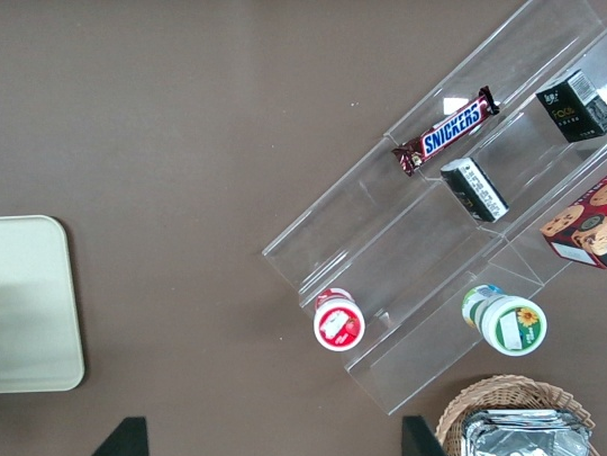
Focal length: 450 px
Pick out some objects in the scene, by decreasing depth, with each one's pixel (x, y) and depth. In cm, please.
1. chocolate candy bar: [415, 152], 50.8 cm
2. chocolate candy bar: [471, 186], 43.3 cm

